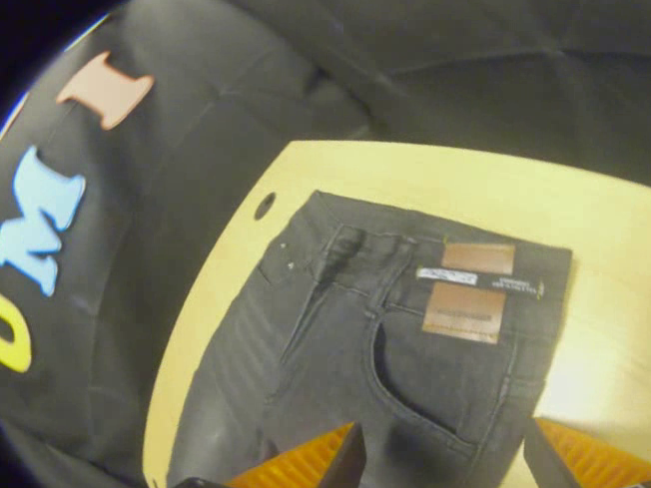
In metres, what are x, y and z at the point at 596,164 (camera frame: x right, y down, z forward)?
(0.408, -0.172, 0.362)

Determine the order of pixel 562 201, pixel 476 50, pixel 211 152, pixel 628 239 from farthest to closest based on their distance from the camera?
1. pixel 211 152
2. pixel 476 50
3. pixel 562 201
4. pixel 628 239

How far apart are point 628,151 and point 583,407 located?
1.471 ft

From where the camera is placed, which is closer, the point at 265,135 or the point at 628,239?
the point at 628,239

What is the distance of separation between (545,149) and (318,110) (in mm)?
529

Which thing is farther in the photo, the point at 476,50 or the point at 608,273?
the point at 476,50

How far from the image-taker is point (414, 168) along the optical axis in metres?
0.303

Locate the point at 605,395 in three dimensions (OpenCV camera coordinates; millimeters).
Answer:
(133, 84, 95)

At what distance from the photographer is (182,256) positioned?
2.401 feet

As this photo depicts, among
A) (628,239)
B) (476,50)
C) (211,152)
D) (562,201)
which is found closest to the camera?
(628,239)

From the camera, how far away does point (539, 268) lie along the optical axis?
156 mm

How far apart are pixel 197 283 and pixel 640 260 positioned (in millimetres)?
702

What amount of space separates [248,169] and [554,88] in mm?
654

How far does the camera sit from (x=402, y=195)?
0.958 ft

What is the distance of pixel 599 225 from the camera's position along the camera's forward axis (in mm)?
143

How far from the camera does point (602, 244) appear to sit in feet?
0.447

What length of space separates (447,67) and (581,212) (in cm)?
42.1

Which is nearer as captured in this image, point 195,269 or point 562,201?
point 562,201

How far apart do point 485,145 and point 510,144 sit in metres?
0.062

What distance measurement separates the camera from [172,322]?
749 mm

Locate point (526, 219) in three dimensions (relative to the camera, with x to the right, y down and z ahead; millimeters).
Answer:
(133, -24, 185)

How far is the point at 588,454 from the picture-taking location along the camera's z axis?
6.0cm

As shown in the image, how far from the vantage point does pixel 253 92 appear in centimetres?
67.6
